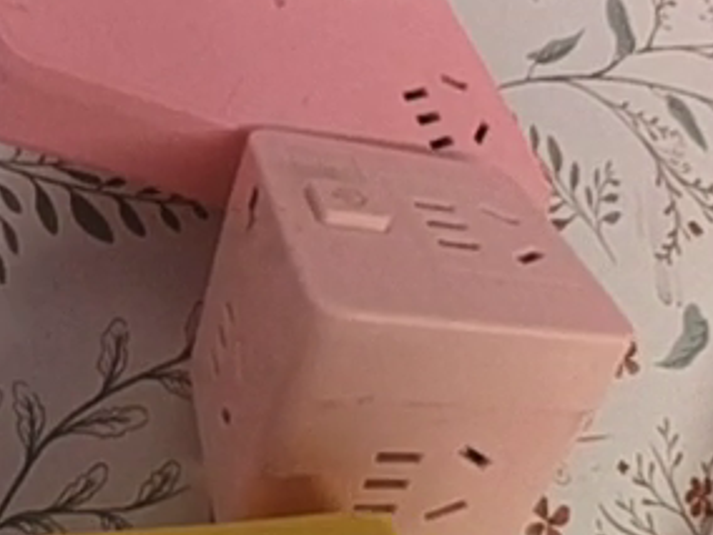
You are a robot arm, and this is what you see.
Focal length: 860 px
Q1. At what distance from the camera does pixel x=425, y=179 appear?
1: 16.3 cm
2: 9.1 cm
A1. 1

Q2. please estimate depth for pixel x=284, y=360
1: 20.5 cm
2: 34.1 cm
3: 12.3 cm
4: 7.4 cm
A2. 3

Q3. Estimate the distance that separates pixel x=227, y=473 and pixel x=402, y=521.
1: 3.2 cm
2: 2.1 cm
A3. 1

Q4. Let me check the distance from pixel x=588, y=159 to pixel x=284, y=360.
1: 26.0 cm
2: 42.4 cm
3: 69.0 cm
4: 16.0 cm
A4. 4

Q5. So how far away from us is pixel x=689, y=307 in this picture?
1: 2.7 cm
2: 5.8 cm
3: 12.1 cm
4: 25.4 cm
A5. 4

Q6. Is pixel x=227, y=473 less than 10 cm from the camera?
1: Yes
2: No
A6. 2

Q7. Between pixel x=425, y=179 and pixel x=681, y=475, how far is it?
1: 7.5 cm
2: 13.4 cm
A7. 2

Q8. Distance from camera to pixel x=588, y=159 minus distance to pixel x=402, y=521: what is it?
1: 10.7 cm
2: 6.9 cm
A8. 1

